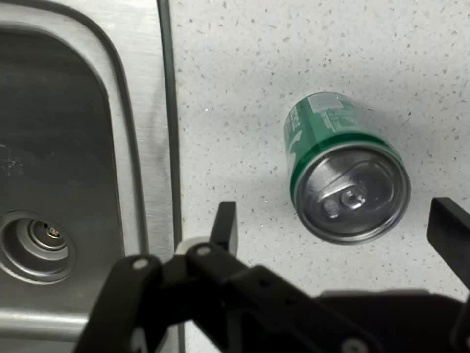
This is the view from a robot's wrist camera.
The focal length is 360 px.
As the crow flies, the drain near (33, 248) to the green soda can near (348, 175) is 19.2 inches.
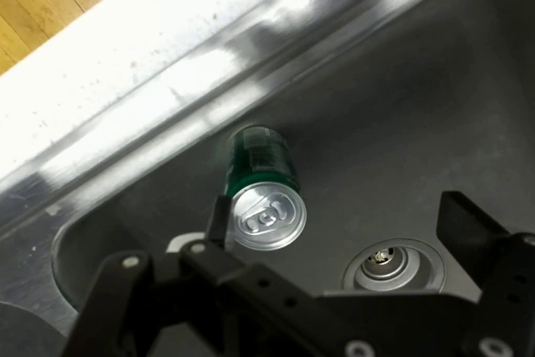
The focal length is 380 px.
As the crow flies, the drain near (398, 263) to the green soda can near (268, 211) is 9.2 inches.
